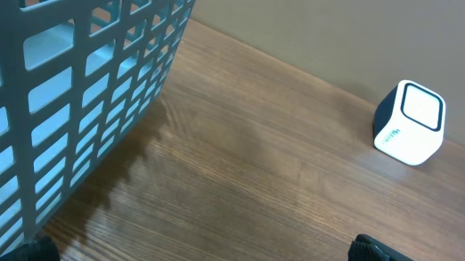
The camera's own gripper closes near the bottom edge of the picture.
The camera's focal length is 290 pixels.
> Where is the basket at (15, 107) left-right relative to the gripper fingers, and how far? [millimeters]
72 mm to the left
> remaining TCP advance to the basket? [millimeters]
33 mm
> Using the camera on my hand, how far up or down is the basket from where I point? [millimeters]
38 mm up
